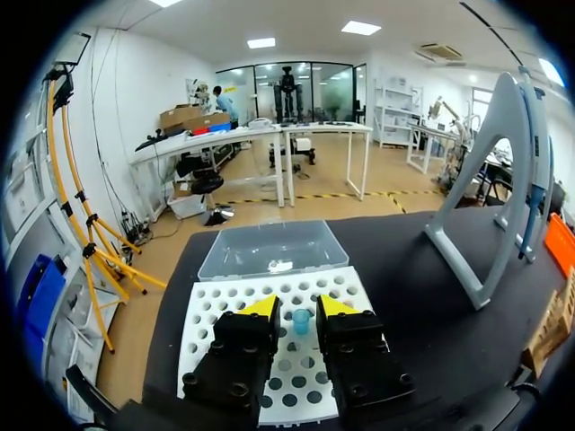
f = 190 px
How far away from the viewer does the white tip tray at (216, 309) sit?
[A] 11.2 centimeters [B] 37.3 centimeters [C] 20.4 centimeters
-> [A] 11.2 centimeters
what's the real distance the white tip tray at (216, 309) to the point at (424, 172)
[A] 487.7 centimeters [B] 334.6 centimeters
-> [B] 334.6 centimeters
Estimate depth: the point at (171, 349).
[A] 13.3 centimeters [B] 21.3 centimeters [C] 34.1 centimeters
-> [A] 13.3 centimeters
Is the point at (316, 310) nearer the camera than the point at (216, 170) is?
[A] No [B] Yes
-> [B] Yes
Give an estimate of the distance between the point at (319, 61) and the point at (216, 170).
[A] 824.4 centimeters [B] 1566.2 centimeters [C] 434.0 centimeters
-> [C] 434.0 centimeters
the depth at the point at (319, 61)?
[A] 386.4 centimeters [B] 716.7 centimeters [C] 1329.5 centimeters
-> [A] 386.4 centimeters
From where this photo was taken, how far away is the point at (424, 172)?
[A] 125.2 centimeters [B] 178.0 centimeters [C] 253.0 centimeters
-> [C] 253.0 centimeters
